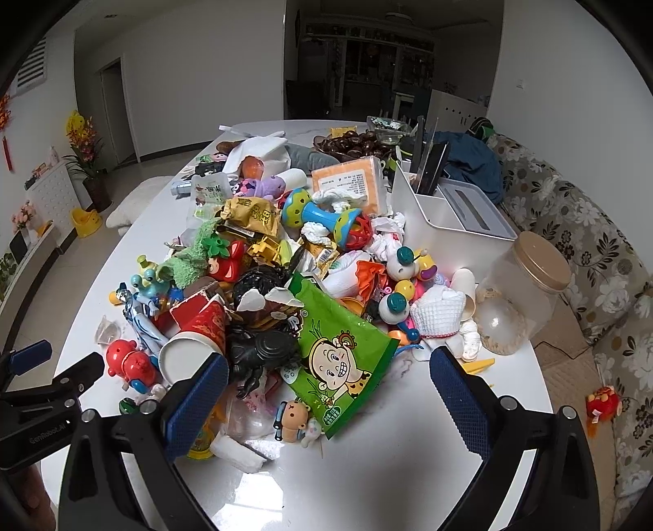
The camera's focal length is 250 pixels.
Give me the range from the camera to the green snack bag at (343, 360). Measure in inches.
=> about 7.9 in
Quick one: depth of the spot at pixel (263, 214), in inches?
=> about 12.6 in
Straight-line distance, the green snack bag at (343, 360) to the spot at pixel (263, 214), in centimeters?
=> about 21.9 cm
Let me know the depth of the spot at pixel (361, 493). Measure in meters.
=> about 0.181 m
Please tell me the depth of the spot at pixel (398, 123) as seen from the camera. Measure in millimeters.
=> about 790 mm
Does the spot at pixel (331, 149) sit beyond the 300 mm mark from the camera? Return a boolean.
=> true
